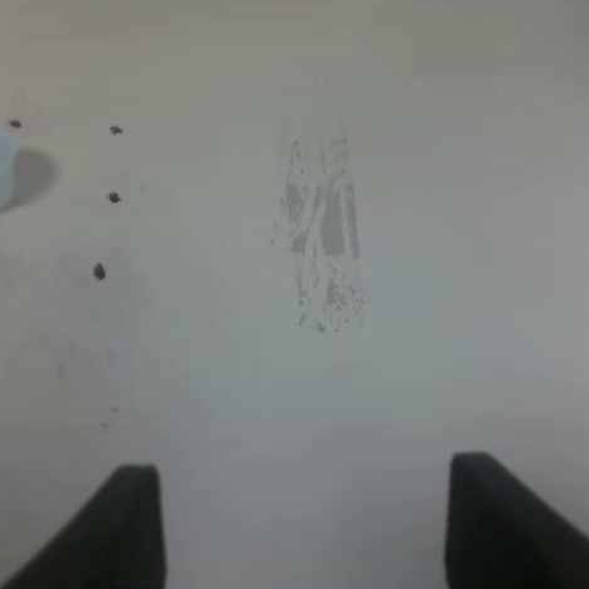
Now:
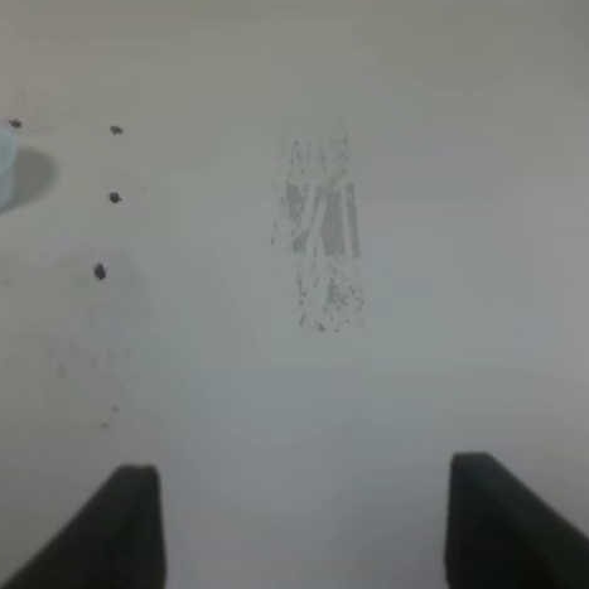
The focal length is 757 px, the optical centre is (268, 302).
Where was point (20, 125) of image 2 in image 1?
[20, 125]
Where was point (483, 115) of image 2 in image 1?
[483, 115]
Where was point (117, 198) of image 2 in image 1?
[117, 198]
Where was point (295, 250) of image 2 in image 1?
[295, 250]
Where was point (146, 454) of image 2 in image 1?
[145, 455]
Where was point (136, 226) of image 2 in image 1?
[136, 226]
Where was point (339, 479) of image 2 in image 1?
[339, 480]
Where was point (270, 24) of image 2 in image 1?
[270, 24]
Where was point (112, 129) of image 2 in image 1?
[112, 129]
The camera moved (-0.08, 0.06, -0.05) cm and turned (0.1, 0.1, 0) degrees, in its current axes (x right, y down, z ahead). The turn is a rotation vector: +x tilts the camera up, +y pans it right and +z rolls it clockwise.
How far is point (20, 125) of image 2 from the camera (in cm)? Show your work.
Match in image 1: (20, 125)
Lens distortion: small
Without the rotation = (20, 125) rotated by (-0.1, -0.1, 0) degrees = (19, 126)
Parallax in x = 19 - 20 = -1 px, too small to triangulate
Estimated depth ≈ 55.8 cm
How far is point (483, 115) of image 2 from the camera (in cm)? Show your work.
Match in image 1: (483, 115)
Lens distortion: small
Without the rotation = (483, 115) rotated by (-0.1, -0.1, 0) degrees = (481, 116)
Parallax in x = 481 - 483 = -2 px, too small to triangulate
Estimated depth ≈ 55.4 cm
